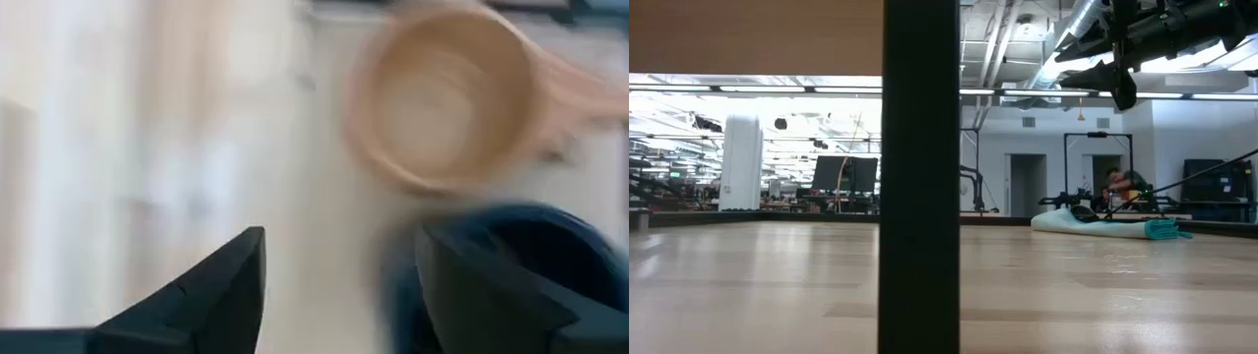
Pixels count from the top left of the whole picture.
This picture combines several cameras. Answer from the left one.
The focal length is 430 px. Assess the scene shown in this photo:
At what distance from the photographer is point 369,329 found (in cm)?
40.2

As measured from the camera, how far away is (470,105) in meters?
0.236

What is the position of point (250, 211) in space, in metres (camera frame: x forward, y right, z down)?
(0.400, -0.060, 0.032)

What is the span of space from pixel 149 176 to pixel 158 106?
0.066m

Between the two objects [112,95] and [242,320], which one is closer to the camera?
[242,320]

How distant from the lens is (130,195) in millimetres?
396

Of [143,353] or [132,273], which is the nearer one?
[143,353]

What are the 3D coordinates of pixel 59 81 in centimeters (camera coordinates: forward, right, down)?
(39.5, -24.0, -9.0)

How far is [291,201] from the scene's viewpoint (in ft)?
1.316

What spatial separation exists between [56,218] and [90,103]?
0.366ft

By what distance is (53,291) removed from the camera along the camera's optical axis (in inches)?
15.42

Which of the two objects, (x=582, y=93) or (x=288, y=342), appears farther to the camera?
(x=288, y=342)

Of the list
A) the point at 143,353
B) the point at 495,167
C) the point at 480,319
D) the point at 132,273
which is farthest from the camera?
the point at 132,273

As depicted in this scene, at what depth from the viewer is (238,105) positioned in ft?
1.315

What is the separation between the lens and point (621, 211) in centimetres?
41.1

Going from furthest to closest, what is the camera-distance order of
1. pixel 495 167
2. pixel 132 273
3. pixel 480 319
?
pixel 132 273 > pixel 495 167 > pixel 480 319

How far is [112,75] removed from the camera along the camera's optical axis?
1.304 ft

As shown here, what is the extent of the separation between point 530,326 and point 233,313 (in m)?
0.046

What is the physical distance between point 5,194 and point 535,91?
43.8 centimetres

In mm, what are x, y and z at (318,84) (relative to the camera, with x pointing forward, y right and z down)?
(404, 3, -86)

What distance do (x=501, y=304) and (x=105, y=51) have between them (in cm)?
42.2

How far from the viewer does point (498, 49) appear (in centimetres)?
21.1

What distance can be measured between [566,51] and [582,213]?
15.2 cm
